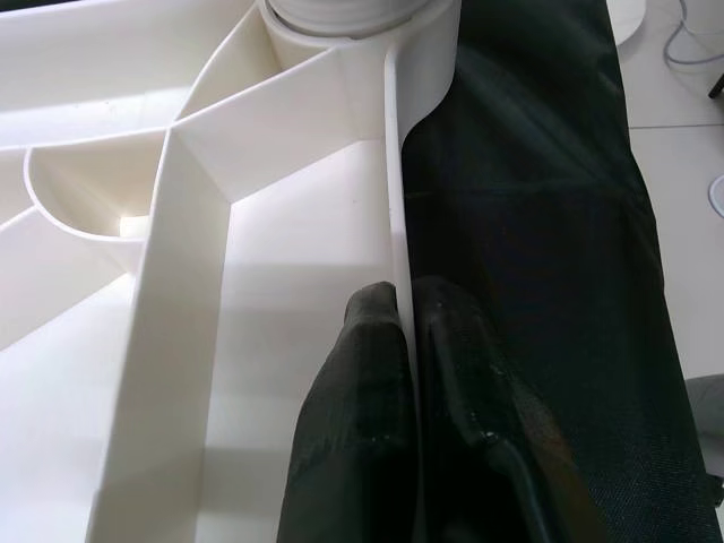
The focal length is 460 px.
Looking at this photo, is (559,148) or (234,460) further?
(559,148)

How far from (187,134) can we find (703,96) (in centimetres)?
106.0

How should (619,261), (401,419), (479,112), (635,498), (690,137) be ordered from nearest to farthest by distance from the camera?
(401,419) < (635,498) < (619,261) < (479,112) < (690,137)

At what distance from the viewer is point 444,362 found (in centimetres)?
6.5

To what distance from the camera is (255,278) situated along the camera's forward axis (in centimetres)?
14.5

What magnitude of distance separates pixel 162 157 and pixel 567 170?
122mm

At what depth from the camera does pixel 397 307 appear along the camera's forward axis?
0.08 metres

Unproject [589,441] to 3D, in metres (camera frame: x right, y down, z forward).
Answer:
(0.052, 0.040, 0.108)

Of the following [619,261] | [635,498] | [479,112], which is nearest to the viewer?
[635,498]

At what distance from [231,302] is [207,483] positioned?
51mm

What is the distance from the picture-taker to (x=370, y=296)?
0.08 m

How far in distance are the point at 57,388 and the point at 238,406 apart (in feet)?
0.20

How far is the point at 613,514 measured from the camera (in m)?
0.10

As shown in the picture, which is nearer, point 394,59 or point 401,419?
point 401,419

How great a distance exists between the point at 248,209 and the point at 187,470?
0.273ft

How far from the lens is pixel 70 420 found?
0.13 metres

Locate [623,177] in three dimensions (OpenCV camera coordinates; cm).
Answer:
(7.8, -3.0, 14.1)

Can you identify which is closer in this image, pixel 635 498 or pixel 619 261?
pixel 635 498

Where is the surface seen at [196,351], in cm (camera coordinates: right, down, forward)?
(-4.7, 2.1, 12.6)

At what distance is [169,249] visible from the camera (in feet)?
0.40

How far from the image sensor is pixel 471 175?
150mm

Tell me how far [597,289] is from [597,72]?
0.09 meters

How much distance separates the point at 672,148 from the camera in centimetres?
85.5
